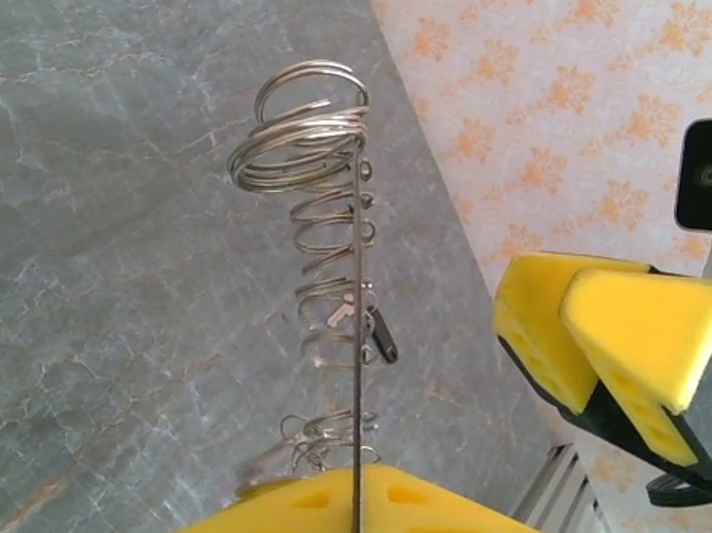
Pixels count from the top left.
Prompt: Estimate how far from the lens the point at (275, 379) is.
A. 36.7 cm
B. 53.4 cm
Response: A.

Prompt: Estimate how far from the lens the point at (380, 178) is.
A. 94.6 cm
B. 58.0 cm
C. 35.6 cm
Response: B.

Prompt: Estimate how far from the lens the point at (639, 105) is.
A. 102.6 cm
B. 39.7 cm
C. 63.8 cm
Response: C.

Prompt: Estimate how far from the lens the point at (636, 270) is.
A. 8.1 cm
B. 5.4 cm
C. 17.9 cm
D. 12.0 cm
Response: C.

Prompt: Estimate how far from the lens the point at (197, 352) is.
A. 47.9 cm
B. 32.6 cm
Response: B.

